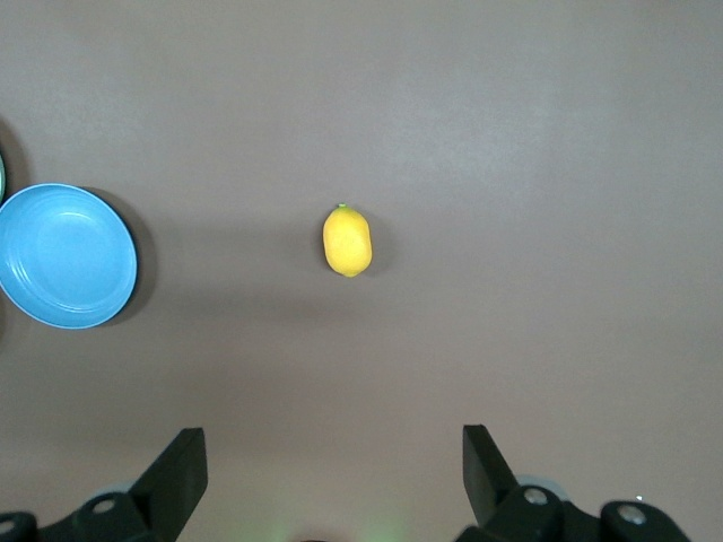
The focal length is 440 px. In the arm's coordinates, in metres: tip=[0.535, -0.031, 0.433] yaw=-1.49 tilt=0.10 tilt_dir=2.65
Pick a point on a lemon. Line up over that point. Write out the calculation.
Lemon: pixel (347, 239)
Where the gripper would land: (368, 259)
Gap right in the picture ≈ -0.025 m
Gap up in the picture ≈ 0.025 m
Picture right, in the arm's axes = (cos(yaw), sin(yaw)) = (cos(-1.49), sin(-1.49)) = (0.081, -0.997)
Picture up, in the arm's axes = (-sin(yaw), cos(yaw)) = (0.997, 0.081)
Move = gap right × picture right + gap up × picture up = -0.025 × (0.081, -0.997) + 0.025 × (0.997, 0.081) = (0.023, 0.027) m
New position = tip + move = (0.535, -0.031) + (0.023, 0.027) = (0.558, -0.004) m
Length of the move = √(0.023² + 0.027²) = 0.035 m
Lined up to begin with (within 0.02 m)? 0.035 ≥ 0.02, so no
